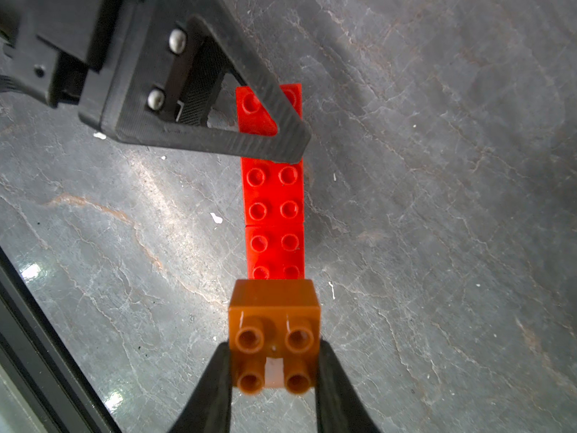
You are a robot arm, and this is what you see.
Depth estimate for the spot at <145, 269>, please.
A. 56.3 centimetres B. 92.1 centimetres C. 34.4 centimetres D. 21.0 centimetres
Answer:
D
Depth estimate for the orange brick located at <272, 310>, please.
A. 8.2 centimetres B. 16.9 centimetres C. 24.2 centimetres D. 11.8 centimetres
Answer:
A
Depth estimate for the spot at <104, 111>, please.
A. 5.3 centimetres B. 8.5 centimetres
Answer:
B
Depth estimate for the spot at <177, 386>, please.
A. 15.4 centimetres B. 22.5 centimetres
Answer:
B
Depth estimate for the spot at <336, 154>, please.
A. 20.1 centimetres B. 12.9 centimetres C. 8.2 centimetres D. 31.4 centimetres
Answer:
A
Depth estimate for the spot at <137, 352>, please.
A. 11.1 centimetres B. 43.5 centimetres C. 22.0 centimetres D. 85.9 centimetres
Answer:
C
